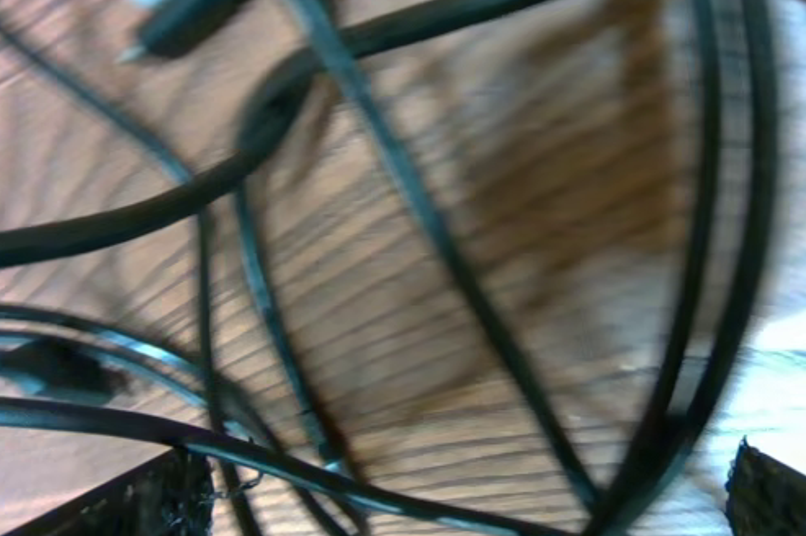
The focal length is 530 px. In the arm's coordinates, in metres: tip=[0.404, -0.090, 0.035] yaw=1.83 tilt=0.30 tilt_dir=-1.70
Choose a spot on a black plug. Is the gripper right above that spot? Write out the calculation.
Black plug: at (59, 375)
Going straight down, the gripper lands at: (518, 371)
Offset right in the picture ~ -0.146 m
Offset up in the picture ~ -0.020 m
Picture right, in the arm's axes = (cos(yaw), sin(yaw)) = (cos(1.83), sin(1.83)) = (-0.256, 0.967)
Picture up, in the arm's axes = (-sin(yaw), cos(yaw)) = (-0.967, -0.256)
Move = offset right * picture right + offset up * picture up = -0.146 * (-0.256, 0.967) + (-0.020) * (-0.967, -0.256) = (0.057, -0.136) m
Target = tip + move = (0.404, -0.090) + (0.057, -0.136) = (0.461, -0.226) m
Distance to move = sqrt(0.057**2 + (-0.136)**2) = 0.147 m
Lined up (within 0.02 m)? 0.147 >= 0.02, so no
